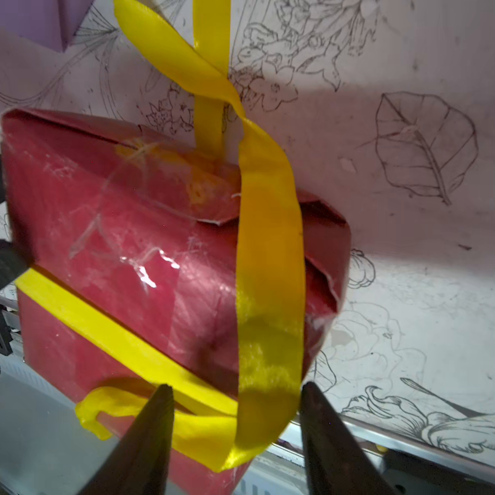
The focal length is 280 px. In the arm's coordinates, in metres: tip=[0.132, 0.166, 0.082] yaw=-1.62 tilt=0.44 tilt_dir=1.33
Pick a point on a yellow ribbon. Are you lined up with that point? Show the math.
Yellow ribbon: pixel (222, 434)
Spot straight below the gripper: (237, 400)
Gap right in the image ~ -0.004 m
Gap up in the image ~ -0.016 m
Image right, in the arm's axes = (cos(yaw), sin(yaw)) = (cos(-1.62), sin(-1.62)) = (-0.049, -0.999)
Image up, in the arm's axes = (-sin(yaw), cos(yaw)) = (0.999, -0.049)
Move = gap right * image right + gap up * image up = -0.004 * (-0.049, -0.999) + (-0.016) * (0.999, -0.049) = (-0.016, 0.005) m
New position = tip + move = (0.132, 0.166) + (-0.016, 0.005) = (0.116, 0.171) m
Length of the move = sqrt((-0.016)**2 + 0.005**2) = 0.017 m
Lined up (within 0.02 m)? 0.017 < 0.02, so yes
